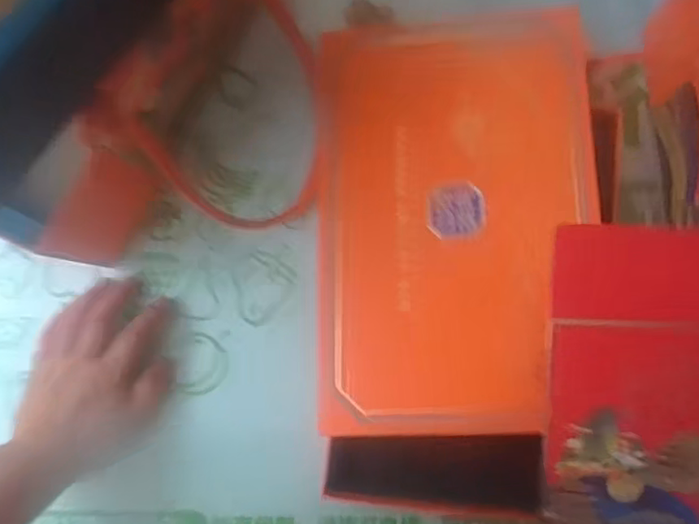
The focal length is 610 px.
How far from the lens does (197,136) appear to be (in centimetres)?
57.0

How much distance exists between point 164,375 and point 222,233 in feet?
0.45

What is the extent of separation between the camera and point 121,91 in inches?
17.27

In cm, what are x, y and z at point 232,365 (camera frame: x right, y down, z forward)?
(-10.4, 9.3, 56.4)

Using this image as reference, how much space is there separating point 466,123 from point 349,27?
153mm

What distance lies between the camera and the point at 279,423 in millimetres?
560

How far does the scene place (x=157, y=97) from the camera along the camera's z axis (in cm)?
49.4

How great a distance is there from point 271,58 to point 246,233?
0.532ft

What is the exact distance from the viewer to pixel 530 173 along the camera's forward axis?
0.48 m

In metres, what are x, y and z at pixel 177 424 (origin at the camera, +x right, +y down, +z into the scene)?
(-0.149, 0.141, 0.550)

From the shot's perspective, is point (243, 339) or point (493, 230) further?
point (243, 339)

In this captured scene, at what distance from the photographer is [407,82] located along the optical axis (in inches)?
20.52

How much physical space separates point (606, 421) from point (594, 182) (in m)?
0.19

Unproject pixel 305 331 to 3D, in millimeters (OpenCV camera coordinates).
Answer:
(-40, 64, 564)

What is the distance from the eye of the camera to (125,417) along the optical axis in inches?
21.07

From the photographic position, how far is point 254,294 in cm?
57.1

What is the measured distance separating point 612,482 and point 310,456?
27.3 centimetres

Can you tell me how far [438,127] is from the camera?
1.673 feet

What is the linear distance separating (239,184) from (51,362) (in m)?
0.22

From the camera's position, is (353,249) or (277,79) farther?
(277,79)

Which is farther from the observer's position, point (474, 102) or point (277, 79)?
point (277, 79)
